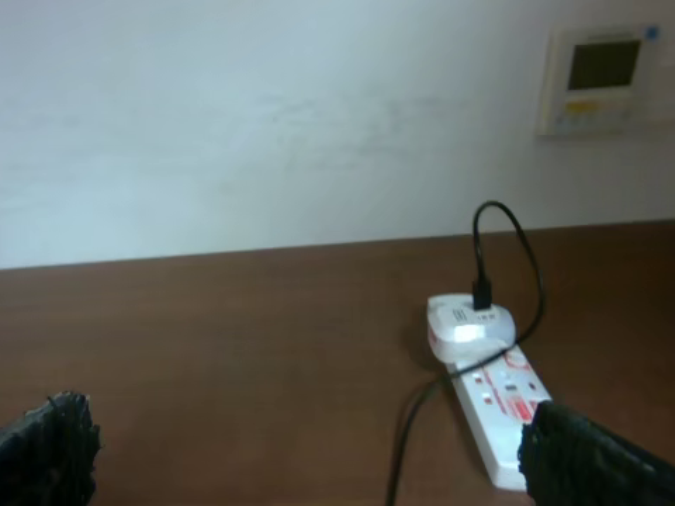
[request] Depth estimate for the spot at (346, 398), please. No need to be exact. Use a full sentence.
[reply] The range from the camera to the spot at (346, 398) is 39 centimeters.
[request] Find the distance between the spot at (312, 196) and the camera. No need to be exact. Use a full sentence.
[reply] The distance between the lens and the spot at (312, 196) is 62 centimeters.
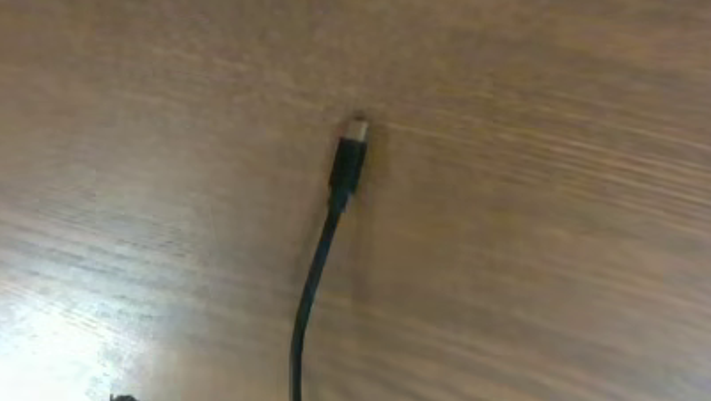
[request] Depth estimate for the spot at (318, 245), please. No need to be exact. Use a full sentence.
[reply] The range from the camera to the spot at (318, 245) is 21 centimeters.
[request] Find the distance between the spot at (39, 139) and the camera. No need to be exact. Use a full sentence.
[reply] The distance between the lens and the spot at (39, 139) is 25 centimeters.
